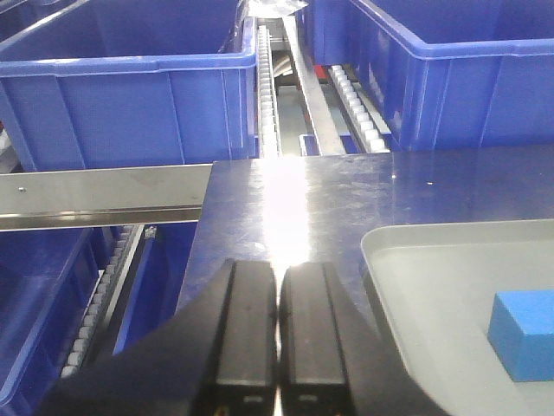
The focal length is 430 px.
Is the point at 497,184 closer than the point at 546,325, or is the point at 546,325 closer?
the point at 546,325

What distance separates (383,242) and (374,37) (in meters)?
0.453

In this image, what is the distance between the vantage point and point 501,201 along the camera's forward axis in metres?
0.458

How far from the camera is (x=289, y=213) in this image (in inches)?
17.72

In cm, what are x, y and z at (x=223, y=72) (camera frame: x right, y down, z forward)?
(-5.3, -14.2, 51.5)

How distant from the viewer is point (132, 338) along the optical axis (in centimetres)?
87.8

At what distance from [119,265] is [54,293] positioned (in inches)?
11.65

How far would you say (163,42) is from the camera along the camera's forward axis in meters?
0.966

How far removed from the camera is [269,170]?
548 mm

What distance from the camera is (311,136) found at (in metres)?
0.721

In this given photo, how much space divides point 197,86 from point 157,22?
50.9cm

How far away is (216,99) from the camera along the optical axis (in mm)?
540

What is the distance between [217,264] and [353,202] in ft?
0.569

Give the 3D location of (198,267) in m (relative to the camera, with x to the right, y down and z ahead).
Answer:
(-0.060, 0.067, 0.371)

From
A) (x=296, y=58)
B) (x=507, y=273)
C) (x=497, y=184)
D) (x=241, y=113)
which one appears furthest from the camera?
(x=296, y=58)

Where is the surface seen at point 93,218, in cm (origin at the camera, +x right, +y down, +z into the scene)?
(-26.2, 4.3, 64.2)

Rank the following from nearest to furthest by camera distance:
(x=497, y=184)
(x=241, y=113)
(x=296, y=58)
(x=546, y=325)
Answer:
(x=546, y=325), (x=497, y=184), (x=241, y=113), (x=296, y=58)

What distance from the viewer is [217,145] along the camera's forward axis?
1.932 ft

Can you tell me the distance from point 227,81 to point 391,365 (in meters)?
0.480

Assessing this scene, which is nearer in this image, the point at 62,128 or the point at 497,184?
the point at 497,184

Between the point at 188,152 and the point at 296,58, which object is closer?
the point at 188,152

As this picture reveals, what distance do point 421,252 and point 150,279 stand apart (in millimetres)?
797

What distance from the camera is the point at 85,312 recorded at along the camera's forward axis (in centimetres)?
109.6
